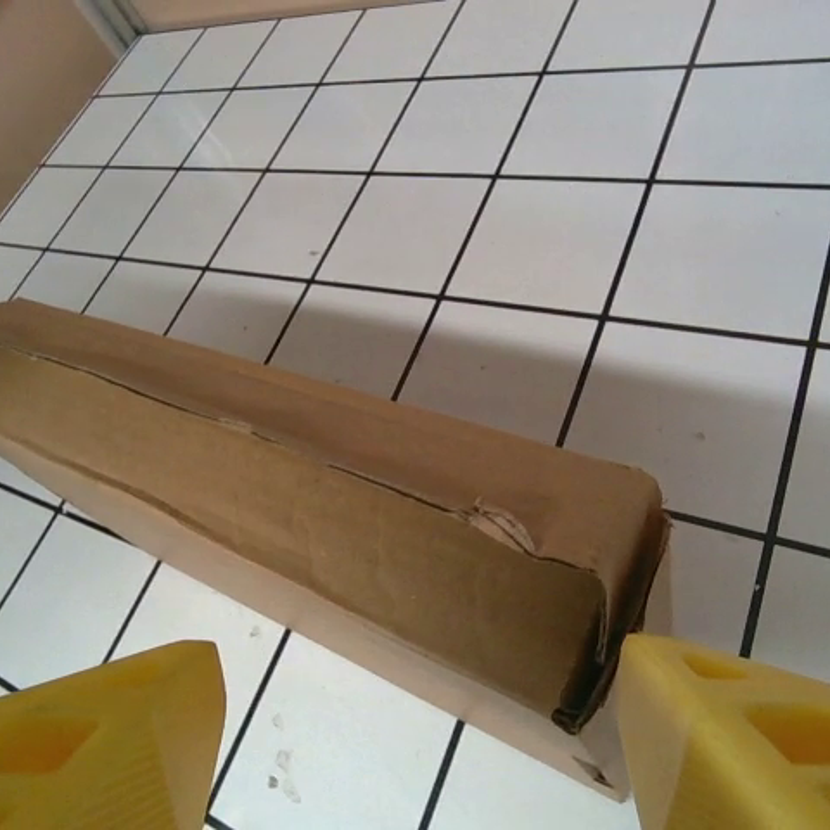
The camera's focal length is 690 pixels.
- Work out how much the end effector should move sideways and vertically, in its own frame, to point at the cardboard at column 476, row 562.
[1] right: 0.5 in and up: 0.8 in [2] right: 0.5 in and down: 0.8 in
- 2
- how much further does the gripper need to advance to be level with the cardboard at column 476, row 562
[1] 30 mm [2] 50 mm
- 2
